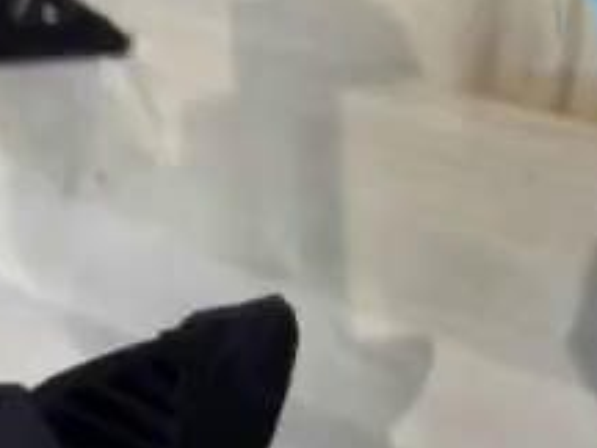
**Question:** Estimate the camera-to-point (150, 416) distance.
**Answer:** That's 15.7 cm.

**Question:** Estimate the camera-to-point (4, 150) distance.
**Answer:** That's 52.9 cm.

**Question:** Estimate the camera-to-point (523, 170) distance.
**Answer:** That's 35.7 cm.

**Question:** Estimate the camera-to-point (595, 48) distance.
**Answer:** That's 33.8 cm.

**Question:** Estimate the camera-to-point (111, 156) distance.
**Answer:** That's 48.5 cm.

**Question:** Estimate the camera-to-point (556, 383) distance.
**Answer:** That's 35.1 cm.

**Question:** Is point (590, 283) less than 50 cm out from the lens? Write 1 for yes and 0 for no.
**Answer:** 1

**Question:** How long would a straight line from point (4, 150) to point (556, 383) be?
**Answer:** Roughly 30.4 cm in a straight line.

